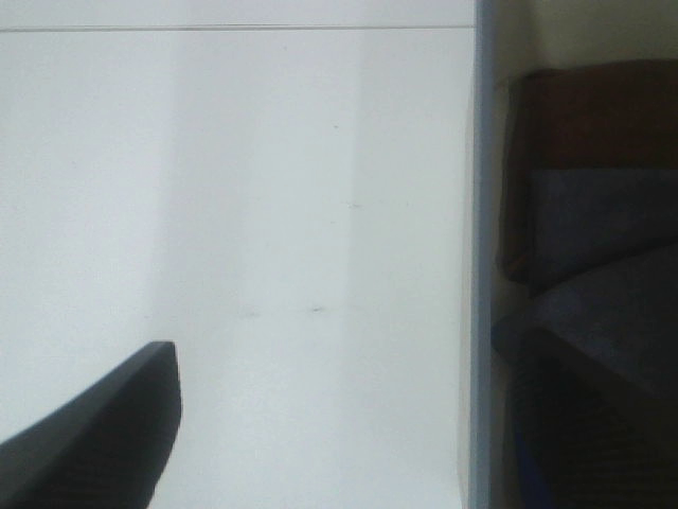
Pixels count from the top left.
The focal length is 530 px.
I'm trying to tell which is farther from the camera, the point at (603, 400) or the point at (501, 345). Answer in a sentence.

It would be the point at (501, 345).

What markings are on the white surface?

A few small dark scuffs

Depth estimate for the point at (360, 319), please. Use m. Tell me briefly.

Estimated at 0.406 metres.

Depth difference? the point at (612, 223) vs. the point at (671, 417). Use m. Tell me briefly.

0.281 metres behind.

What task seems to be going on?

Possibly handling folded cloth items, but it's unclear

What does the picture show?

A close view of a plain white panel with a grey edge, beside a shadowy space holding brown and dark grey-blue fabric-like items, with dark gripper fingers at the bottom.

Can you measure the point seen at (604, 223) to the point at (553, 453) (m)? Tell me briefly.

Close to 0.301 metres.

